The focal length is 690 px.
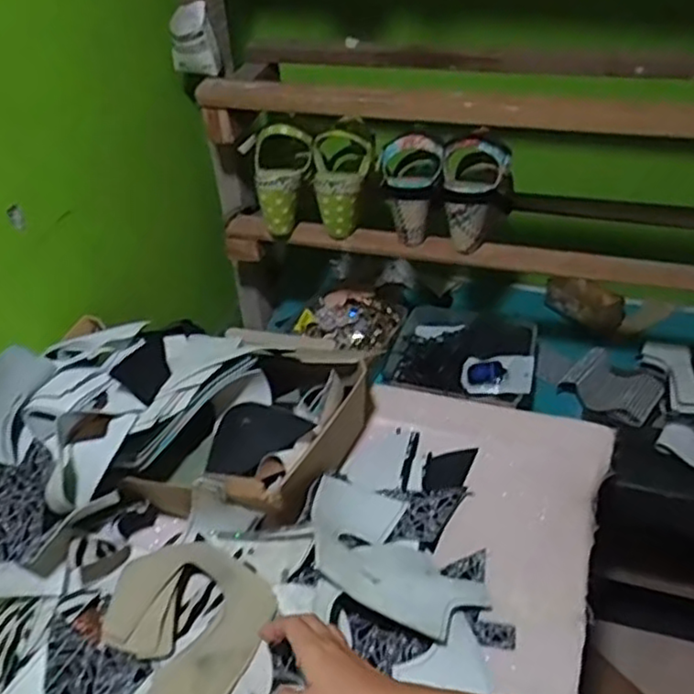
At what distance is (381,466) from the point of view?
0.771 metres

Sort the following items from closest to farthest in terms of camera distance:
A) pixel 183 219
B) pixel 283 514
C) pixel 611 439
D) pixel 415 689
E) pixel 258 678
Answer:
pixel 415 689, pixel 258 678, pixel 283 514, pixel 611 439, pixel 183 219

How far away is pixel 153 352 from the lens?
0.728 m

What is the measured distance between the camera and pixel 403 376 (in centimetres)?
103.0

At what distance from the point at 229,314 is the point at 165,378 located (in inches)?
17.60

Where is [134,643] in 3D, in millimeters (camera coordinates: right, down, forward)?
(-186, 258, 597)

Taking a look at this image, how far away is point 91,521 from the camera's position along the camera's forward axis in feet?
2.240

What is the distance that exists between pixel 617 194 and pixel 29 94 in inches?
31.66

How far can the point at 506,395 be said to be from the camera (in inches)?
37.66

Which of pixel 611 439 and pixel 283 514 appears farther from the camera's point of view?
pixel 611 439

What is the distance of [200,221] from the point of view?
40.96 inches

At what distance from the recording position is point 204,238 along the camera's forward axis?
1.053 metres

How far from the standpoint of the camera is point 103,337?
74.1 centimetres

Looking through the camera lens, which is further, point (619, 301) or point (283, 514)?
point (619, 301)

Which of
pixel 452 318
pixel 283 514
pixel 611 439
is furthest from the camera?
pixel 452 318

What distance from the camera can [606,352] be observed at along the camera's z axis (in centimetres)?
108.9

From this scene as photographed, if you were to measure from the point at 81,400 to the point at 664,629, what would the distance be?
1250 mm

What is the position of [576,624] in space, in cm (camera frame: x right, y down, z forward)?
(21.3, 25.9, 64.5)

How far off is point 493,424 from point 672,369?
0.384m

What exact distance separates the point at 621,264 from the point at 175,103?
0.630 meters

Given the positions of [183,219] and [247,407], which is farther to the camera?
[183,219]

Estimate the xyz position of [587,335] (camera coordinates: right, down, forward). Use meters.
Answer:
(0.406, -0.019, 1.179)

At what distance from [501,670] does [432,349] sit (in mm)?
554
